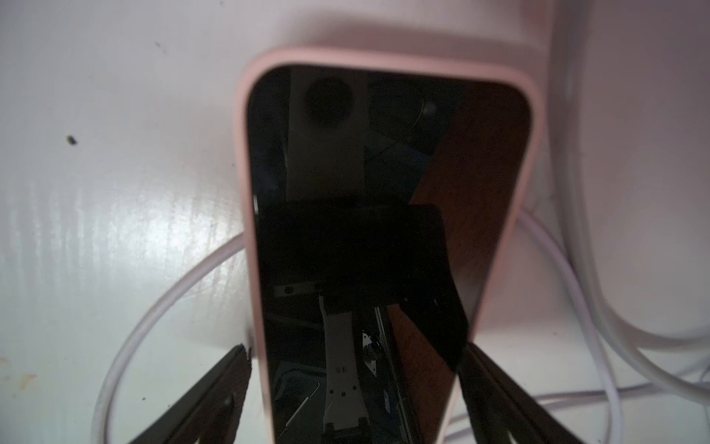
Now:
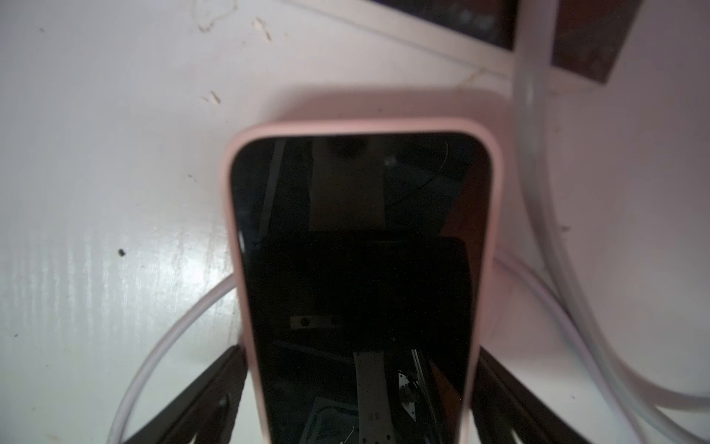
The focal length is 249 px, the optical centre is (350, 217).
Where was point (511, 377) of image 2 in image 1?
on the gripper
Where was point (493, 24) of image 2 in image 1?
out of view
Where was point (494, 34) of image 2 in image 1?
out of view
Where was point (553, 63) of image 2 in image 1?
out of view
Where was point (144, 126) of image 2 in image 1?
out of view
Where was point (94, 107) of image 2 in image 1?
out of view
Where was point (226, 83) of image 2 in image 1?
out of view
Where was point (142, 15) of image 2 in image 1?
out of view
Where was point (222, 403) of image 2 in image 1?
on the gripper
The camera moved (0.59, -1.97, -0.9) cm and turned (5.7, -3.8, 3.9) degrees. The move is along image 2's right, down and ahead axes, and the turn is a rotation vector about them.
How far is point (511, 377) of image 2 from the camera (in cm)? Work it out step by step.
Same point in image 1: it moves with the camera, so can't triangulate
Estimated depth ~ 7.6 cm
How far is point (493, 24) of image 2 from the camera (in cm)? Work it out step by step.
Same point in image 1: out of view, so can't triangulate
Estimated depth ~ 6.1 cm
